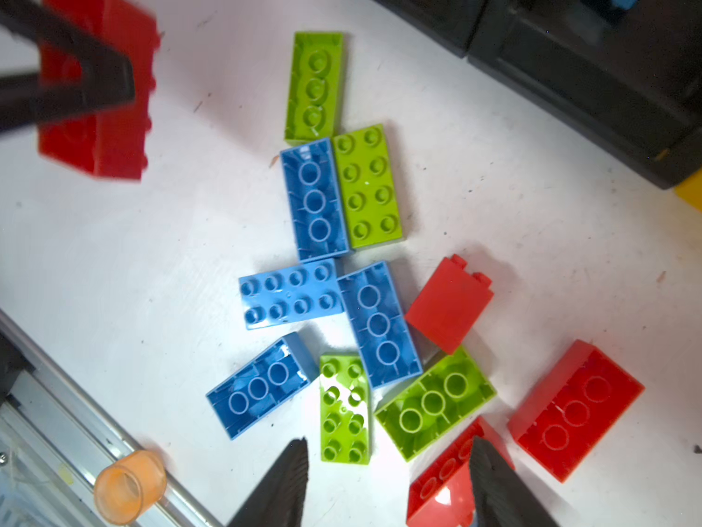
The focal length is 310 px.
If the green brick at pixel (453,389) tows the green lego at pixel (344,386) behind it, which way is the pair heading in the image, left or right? Right
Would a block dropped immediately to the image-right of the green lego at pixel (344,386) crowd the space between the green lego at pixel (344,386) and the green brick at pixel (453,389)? Yes
